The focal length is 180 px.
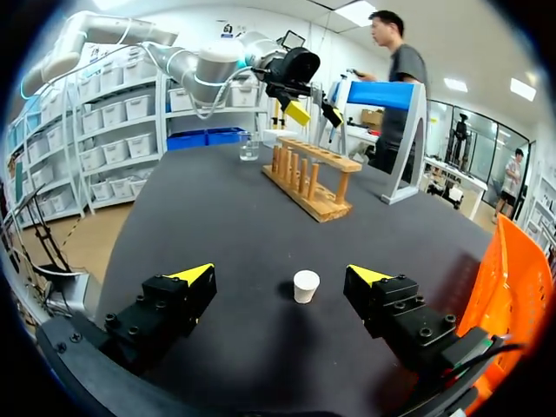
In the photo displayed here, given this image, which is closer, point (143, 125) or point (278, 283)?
point (278, 283)

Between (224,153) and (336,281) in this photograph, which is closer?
(336,281)

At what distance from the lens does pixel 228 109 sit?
163.6 centimetres

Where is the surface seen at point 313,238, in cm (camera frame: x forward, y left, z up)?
(23.0, -4.0, -4.5)

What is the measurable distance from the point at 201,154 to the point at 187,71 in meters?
0.321

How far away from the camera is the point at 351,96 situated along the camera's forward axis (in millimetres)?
415

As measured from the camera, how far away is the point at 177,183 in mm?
366

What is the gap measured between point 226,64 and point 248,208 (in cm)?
32.4

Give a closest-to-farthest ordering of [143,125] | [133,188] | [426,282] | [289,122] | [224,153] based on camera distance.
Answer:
1. [426,282]
2. [224,153]
3. [133,188]
4. [143,125]
5. [289,122]

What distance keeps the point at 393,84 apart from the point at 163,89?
1907 mm

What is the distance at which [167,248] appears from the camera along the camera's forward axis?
7.51 inches

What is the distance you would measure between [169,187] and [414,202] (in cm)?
55.2

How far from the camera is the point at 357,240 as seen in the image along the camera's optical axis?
22.9 centimetres

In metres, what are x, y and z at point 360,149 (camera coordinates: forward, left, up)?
(3.234, -1.542, 1.041)

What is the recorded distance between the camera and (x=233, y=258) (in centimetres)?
19.2

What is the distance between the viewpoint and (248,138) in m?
0.506

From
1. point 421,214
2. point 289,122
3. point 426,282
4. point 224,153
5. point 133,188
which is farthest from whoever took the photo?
point 289,122

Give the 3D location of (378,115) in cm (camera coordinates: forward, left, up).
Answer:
(281.8, -181.3, 164.0)

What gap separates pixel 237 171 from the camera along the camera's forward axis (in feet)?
1.459

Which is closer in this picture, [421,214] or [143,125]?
[421,214]

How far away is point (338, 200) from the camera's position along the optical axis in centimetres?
28.3

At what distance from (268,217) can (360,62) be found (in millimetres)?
3880

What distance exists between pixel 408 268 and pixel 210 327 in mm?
224
